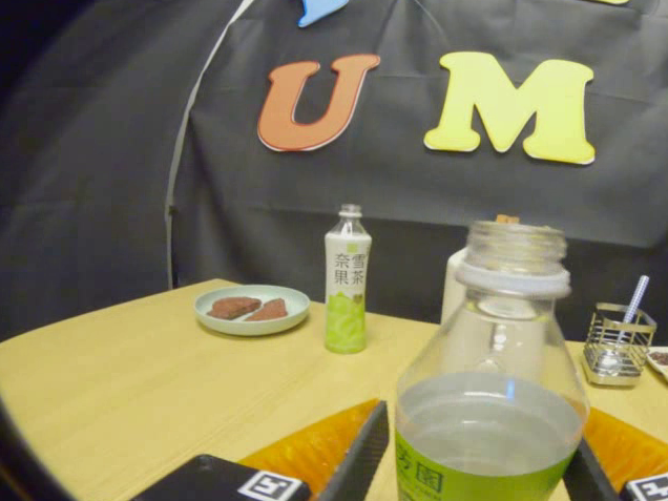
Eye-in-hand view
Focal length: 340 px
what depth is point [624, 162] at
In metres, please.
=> 0.459m.
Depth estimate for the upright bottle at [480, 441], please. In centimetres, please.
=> 7.5cm.
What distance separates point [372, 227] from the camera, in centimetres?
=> 71.7cm.
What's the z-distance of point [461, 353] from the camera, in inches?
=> 3.6in.
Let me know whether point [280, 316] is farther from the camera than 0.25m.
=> Yes.
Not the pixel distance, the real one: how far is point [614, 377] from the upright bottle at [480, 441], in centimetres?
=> 37.1cm.
